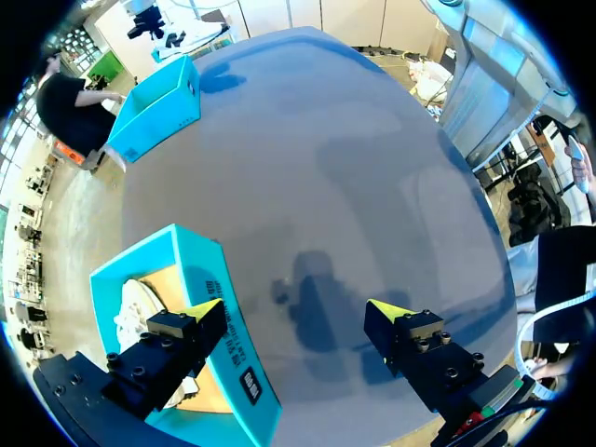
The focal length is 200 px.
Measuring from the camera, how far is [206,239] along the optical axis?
1.032ft

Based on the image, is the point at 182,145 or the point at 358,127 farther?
the point at 182,145

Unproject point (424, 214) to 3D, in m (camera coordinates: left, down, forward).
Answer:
(-0.260, -0.027, 0.340)

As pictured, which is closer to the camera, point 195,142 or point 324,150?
point 324,150

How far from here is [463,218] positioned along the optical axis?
0.327 metres

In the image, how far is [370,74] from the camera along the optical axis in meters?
0.474

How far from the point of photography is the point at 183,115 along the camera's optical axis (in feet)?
1.450

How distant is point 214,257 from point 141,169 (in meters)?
0.451

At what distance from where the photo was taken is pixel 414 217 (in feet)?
1.120

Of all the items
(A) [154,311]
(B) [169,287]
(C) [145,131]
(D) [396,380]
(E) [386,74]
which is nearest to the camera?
(D) [396,380]

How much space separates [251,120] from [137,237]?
43.4cm

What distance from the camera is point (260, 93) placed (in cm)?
48.1

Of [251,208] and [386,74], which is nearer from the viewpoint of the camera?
[251,208]

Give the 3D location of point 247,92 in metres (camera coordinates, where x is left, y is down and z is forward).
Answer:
(0.152, -0.418, 0.491)

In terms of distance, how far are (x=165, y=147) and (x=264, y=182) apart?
0.377m

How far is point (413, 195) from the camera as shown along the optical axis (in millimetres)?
354

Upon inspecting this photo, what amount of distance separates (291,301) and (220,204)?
241 mm

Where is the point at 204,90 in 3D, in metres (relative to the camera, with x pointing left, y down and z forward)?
(0.336, -0.502, 0.533)

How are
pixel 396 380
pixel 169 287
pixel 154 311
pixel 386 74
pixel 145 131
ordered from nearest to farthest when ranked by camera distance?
1. pixel 396 380
2. pixel 154 311
3. pixel 169 287
4. pixel 145 131
5. pixel 386 74

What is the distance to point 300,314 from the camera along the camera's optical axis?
318 mm

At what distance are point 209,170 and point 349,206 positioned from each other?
325 mm

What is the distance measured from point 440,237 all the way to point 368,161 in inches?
8.73

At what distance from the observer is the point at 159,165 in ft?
1.482
